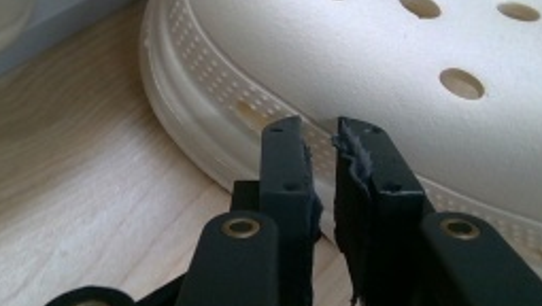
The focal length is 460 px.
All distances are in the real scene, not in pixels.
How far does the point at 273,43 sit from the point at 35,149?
0.076 m

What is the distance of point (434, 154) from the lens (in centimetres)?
9.6

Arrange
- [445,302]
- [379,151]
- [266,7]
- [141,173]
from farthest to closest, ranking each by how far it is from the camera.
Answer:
[141,173], [266,7], [379,151], [445,302]

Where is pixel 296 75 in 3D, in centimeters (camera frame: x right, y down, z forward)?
(0.6, -1.7, 10.0)

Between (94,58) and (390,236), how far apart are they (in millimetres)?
113

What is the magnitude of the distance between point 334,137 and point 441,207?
2.8 cm

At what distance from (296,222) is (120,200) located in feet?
0.241

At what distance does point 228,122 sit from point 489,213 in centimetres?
6.3

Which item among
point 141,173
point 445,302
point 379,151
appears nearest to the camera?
point 445,302

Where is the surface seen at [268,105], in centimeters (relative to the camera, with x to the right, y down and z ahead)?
(0.0, -1.1, 10.5)

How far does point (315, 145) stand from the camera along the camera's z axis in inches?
4.11

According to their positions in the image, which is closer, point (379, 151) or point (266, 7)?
point (379, 151)

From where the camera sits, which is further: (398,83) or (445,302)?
(398,83)

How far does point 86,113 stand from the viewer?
13.9 centimetres

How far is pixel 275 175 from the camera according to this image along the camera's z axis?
0.263 feet

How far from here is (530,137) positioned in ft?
0.324

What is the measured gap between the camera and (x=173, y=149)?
0.469 ft

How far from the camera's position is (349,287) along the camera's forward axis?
0.142 m

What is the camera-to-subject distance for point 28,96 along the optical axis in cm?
13.6

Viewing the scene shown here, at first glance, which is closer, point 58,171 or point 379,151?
point 379,151

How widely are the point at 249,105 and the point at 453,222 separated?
54 millimetres

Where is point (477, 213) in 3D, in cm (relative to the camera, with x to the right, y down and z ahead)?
(4.4, 1.3, 9.8)

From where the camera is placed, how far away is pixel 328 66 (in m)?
0.098
